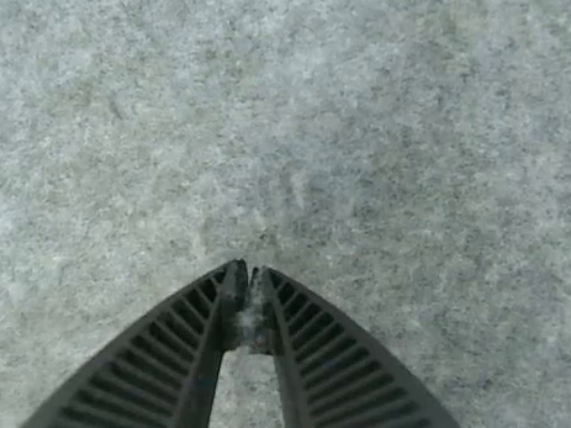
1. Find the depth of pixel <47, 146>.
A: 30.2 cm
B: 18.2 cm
B
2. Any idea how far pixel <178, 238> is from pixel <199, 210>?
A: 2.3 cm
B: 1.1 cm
B
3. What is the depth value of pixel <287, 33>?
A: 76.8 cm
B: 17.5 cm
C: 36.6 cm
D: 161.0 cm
B
